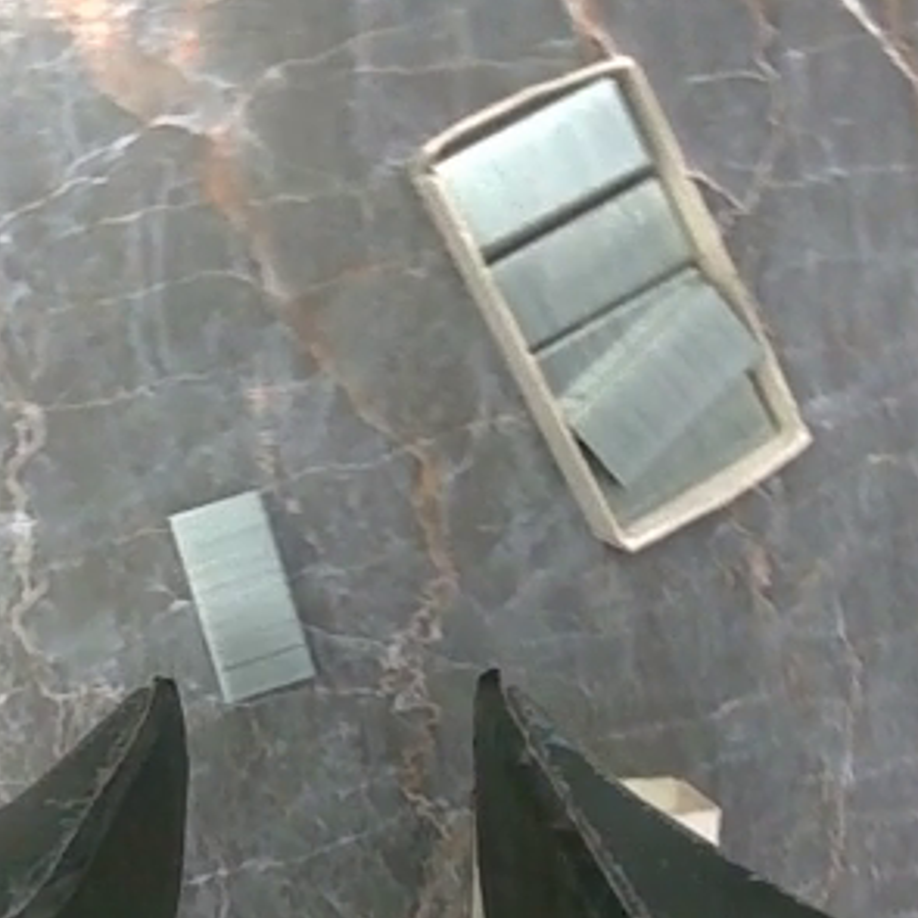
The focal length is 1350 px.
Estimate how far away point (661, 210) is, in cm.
17.5
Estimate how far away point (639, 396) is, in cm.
17.5
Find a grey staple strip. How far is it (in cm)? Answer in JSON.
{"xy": [225, 539], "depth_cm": 17.9}
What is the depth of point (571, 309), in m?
0.175
